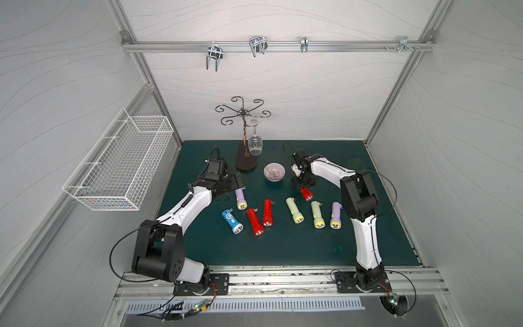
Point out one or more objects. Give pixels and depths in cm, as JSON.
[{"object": "pink patterned bowl", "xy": [273, 172], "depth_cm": 107.5}, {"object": "dark metal cup stand", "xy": [244, 161], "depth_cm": 113.7}, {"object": "clear wine glass", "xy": [254, 141], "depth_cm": 91.0}, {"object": "blue flashlight", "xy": [237, 228], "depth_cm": 86.0}]
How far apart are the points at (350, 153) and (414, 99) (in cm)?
41.2
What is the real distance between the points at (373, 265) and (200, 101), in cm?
102.5
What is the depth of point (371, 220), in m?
0.605
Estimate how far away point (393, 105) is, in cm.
104.5
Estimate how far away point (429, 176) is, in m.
0.814
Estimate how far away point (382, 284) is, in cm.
74.8
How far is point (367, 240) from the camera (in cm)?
62.0
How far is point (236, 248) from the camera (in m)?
0.851
